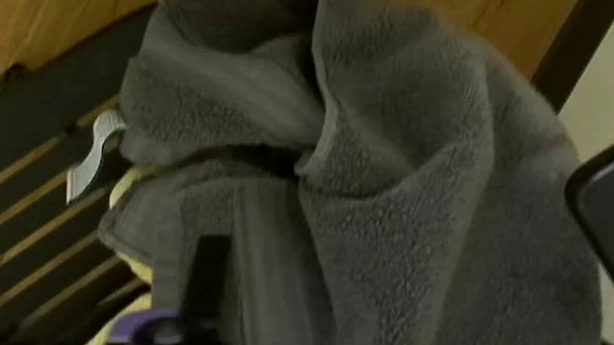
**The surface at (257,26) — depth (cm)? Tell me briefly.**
Somewhere near 49.9 centimeters.

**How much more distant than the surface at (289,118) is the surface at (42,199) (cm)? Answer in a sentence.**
The surface at (42,199) is farther by 13.0 centimeters.

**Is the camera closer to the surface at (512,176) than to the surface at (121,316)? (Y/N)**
Y

